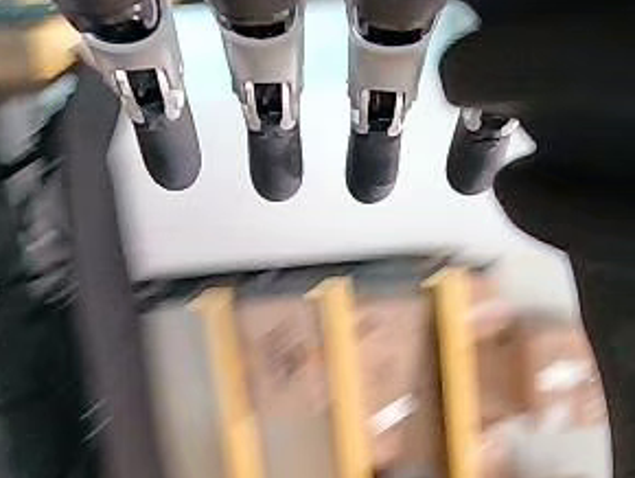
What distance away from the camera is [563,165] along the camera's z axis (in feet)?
0.206

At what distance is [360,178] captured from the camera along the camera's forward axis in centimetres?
18.1

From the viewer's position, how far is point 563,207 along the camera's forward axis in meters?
0.062

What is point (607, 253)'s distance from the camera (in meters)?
0.058

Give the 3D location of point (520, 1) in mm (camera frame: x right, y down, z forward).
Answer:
(18, -21, 60)

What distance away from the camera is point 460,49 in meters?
0.070

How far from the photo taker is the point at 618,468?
6.8 centimetres

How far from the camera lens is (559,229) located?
0.206 ft

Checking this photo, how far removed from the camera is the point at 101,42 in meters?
0.122

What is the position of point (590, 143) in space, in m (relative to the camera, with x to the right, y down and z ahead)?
(0.024, -0.008, 0.058)

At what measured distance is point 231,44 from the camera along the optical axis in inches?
5.71
